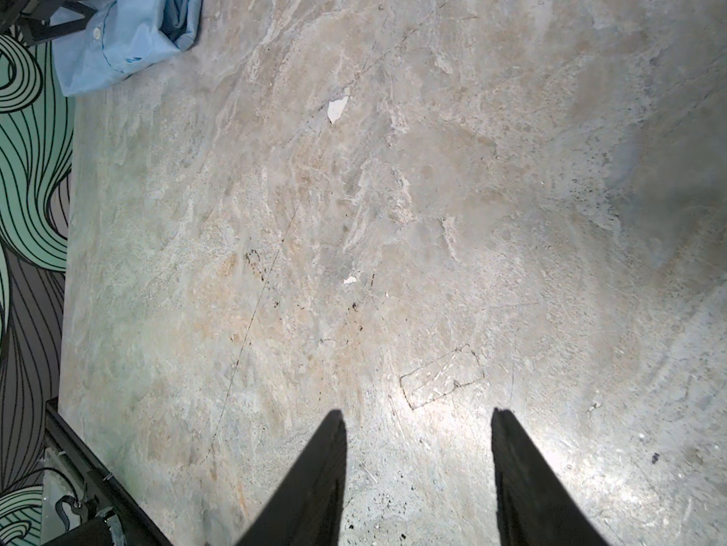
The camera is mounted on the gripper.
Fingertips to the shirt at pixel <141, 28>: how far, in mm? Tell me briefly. About 424 mm straight-line.
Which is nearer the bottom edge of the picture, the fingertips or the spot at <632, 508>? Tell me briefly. The spot at <632, 508> is nearer the bottom of the picture than the fingertips.
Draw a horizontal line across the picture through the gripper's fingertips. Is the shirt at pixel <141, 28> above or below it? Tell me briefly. In the picture, the shirt at pixel <141, 28> is above the gripper's fingertips.
